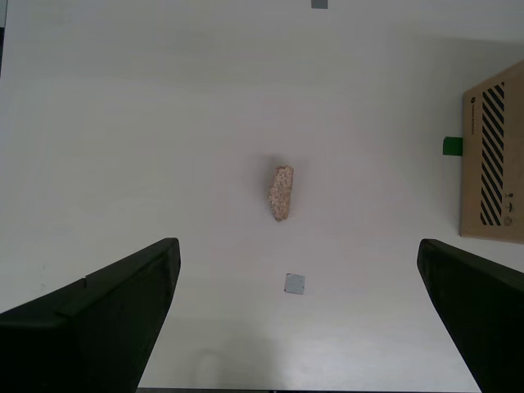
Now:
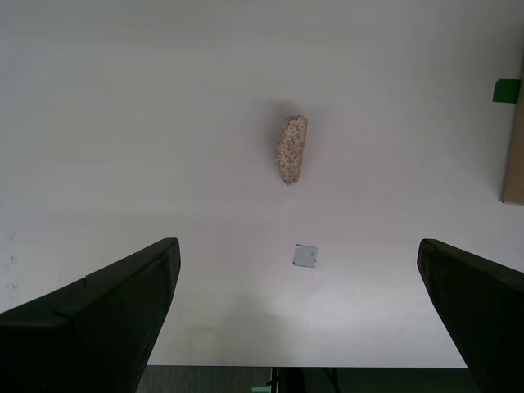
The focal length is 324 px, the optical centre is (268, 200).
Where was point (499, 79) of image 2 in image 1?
[446, 137]
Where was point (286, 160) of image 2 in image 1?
[277, 200]
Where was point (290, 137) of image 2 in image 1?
[279, 182]
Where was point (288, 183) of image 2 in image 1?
[279, 220]
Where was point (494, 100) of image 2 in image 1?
[444, 153]
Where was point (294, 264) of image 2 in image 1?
[285, 291]
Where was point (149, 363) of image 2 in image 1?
[154, 386]
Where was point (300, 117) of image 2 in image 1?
[287, 166]
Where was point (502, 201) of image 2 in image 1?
[460, 235]
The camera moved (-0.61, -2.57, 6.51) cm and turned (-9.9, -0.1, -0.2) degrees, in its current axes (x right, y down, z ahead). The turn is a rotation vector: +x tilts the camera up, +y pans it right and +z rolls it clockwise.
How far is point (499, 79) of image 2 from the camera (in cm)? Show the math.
Match in image 1: (446, 137)
Lens distortion: small
Corrected for the turn = (446, 137) rotated by (9.9, 0.1, 0.2) degrees = (456, 77)
Disparity in x = 456 - 499 = -43 px
Pixels from centre = 456 - 268 = 188 px
Depth = (focal length * move right - pixels from centre * move ahead) / disparity = (324 * (-0.61) - 188 * 6.51) / (-43) = (-197.64 - 1223.88) / (-43) = -1421.52 / (-43) = 33.1 cm
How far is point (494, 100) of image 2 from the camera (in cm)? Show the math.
Match in image 1: (444, 153)
Lens distortion: small
Corrected for the turn = (444, 153) rotated by (9.9, 0.1, 0.2) degrees = (452, 94)
Disparity in x = 452 - 494 = -42 px
Pixels from centre = 452 - 268 = 184 px
Depth = (focal length * move right - pixels from centre * move ahead) / disparity = (324 * (-0.61) - 184 * 6.51) / (-42) = (-197.64 - 1197.84) / (-42) = -1395.48 / (-42) = 33.2 cm
